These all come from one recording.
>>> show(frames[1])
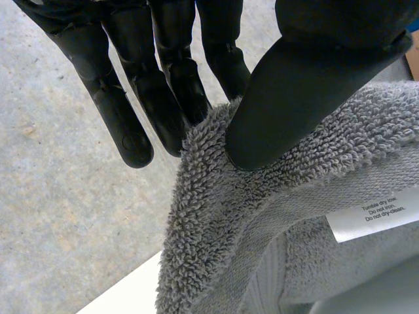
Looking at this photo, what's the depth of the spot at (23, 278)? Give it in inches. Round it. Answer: 21 inches.
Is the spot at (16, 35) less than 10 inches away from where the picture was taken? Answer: No.
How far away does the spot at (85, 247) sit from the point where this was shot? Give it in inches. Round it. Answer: 24 inches.
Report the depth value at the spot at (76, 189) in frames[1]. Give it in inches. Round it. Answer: 23 inches.
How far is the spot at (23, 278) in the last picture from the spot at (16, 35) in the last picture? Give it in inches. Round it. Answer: 21 inches.
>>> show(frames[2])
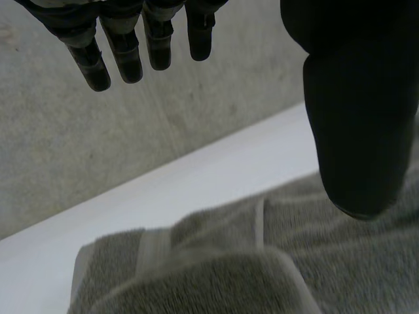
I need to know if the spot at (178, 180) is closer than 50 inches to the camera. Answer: Yes.
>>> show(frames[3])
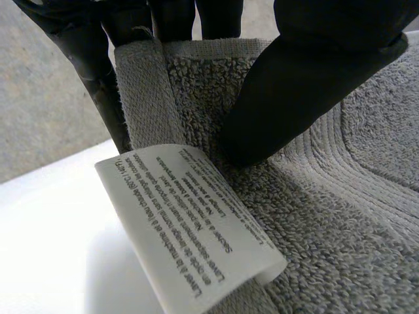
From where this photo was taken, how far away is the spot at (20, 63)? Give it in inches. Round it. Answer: 18 inches.
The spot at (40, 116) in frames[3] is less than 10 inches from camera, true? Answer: No.
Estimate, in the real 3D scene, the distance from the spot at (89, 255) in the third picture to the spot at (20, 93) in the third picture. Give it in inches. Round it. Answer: 14 inches.
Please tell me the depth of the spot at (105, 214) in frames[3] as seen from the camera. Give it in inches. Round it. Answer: 13 inches.
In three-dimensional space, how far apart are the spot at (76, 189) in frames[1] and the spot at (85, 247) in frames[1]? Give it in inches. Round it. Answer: 5 inches.
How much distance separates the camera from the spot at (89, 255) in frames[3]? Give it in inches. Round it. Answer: 11 inches.
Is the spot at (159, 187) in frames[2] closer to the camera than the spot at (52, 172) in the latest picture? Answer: No.
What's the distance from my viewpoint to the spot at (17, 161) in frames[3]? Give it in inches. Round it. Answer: 19 inches.
